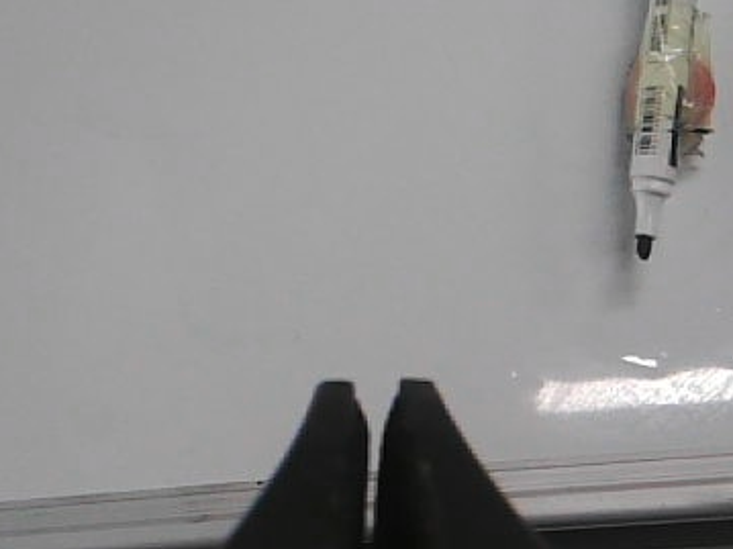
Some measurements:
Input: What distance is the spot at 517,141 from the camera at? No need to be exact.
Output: ~35 cm
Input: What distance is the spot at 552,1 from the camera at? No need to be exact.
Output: ~36 cm
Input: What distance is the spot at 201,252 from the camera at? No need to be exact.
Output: ~36 cm
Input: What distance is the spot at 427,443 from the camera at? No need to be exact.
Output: ~10 cm
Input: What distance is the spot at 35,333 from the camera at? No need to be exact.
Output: ~36 cm
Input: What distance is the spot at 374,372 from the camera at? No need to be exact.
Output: ~34 cm
